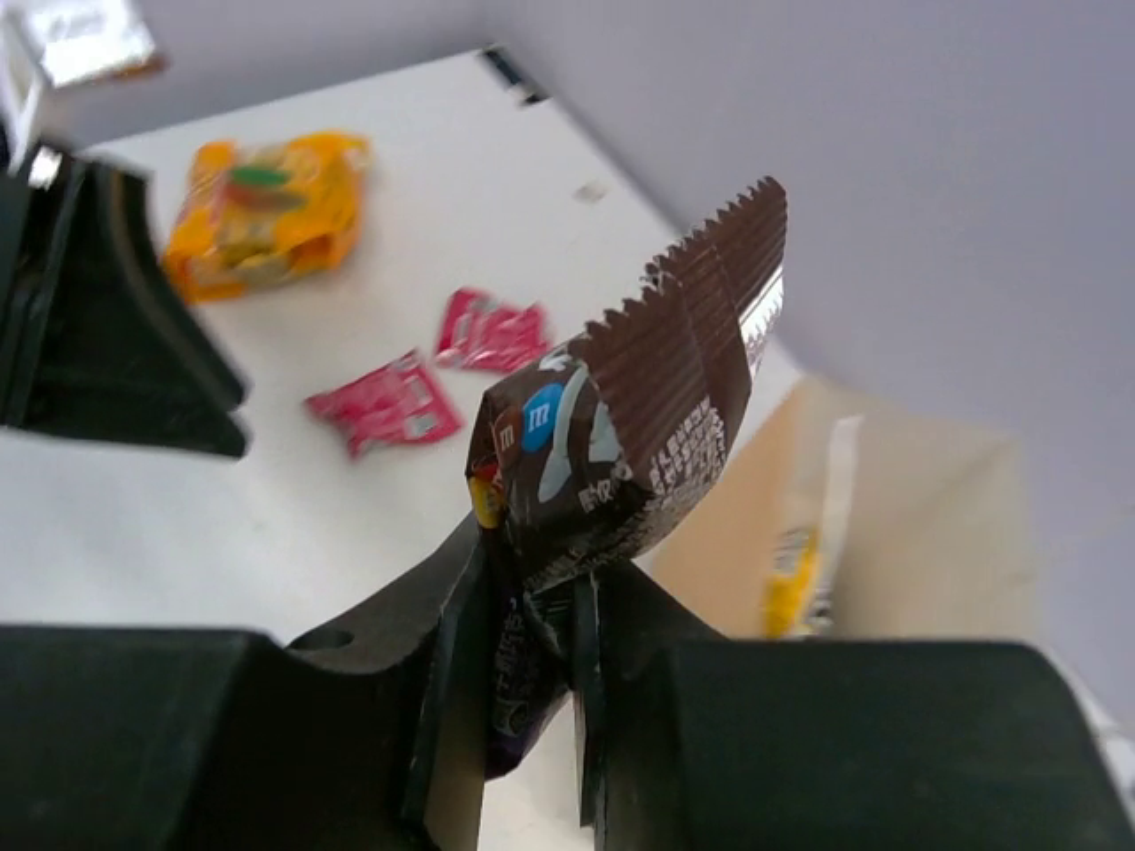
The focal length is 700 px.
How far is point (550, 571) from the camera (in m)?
0.104
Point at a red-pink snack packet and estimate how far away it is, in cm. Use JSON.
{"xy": [392, 406], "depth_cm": 58.0}
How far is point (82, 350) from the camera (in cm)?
24.7
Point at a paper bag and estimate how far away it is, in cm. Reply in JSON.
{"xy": [935, 559], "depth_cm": 37.0}
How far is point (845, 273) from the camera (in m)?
0.602
